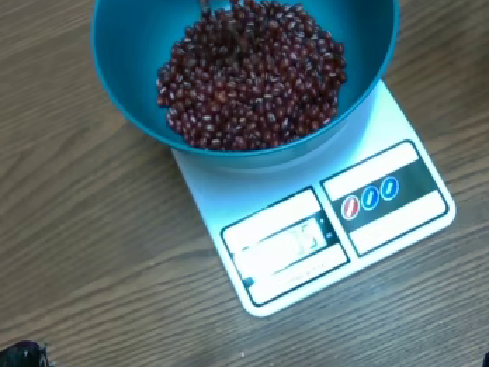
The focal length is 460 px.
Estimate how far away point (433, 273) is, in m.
0.300
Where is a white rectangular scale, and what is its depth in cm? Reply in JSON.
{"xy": [308, 218], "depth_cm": 29.7}
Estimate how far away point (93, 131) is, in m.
0.350
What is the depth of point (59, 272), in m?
0.320
